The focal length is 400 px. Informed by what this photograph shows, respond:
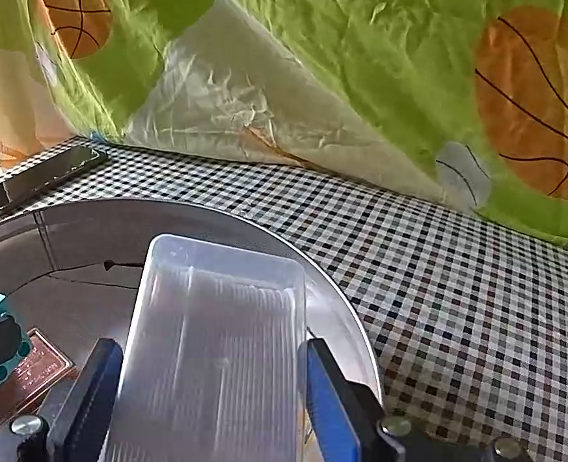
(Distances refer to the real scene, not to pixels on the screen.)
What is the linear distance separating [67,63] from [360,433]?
504 mm

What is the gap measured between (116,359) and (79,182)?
361mm

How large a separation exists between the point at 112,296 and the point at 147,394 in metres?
0.177

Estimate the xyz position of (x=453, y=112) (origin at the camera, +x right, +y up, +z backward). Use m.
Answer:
(0.151, 0.101, -0.315)

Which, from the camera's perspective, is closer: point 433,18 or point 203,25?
point 433,18

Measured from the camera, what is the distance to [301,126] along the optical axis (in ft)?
1.289

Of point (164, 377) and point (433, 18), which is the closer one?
point (164, 377)

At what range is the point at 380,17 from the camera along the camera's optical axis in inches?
11.34

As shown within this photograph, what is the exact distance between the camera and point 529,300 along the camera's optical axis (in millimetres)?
276

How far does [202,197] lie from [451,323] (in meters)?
0.249

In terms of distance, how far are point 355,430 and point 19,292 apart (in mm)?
257

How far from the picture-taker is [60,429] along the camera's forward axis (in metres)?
0.066

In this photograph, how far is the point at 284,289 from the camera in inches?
4.68

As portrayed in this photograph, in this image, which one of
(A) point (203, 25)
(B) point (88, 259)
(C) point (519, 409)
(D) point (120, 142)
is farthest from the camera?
(D) point (120, 142)

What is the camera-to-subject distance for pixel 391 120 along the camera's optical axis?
13.80 inches

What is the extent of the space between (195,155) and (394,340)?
0.307 metres

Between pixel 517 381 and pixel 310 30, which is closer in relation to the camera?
pixel 517 381

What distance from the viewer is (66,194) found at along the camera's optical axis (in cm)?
37.7

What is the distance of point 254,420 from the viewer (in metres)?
0.092

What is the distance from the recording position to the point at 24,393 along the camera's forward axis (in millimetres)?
160

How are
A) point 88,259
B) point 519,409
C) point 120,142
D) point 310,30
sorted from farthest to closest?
point 120,142 > point 310,30 > point 88,259 > point 519,409

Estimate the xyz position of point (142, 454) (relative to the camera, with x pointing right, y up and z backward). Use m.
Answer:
(-0.032, -0.054, -0.081)

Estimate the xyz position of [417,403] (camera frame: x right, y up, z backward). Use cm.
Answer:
(7.9, -9.5, -20.3)
